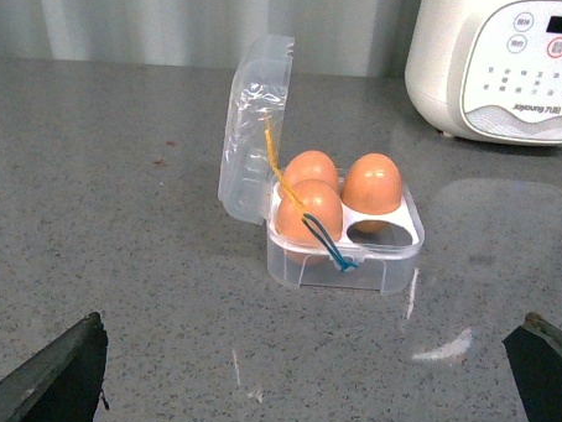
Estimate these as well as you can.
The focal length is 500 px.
Still short of the egg near (308,165) after the jaws advance 30 cm straight ahead? Write 1 for yes and 0 for no. -> 0
Compared with the jaws, is the egg near (308,165) on the left or the right? -> right
